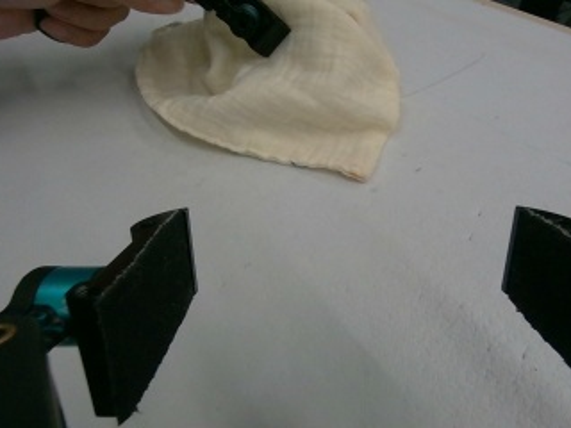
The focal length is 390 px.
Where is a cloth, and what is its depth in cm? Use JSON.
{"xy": [306, 88], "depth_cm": 22.8}
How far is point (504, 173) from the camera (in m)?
0.222
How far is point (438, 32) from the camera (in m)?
0.358
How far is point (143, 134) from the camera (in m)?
0.237
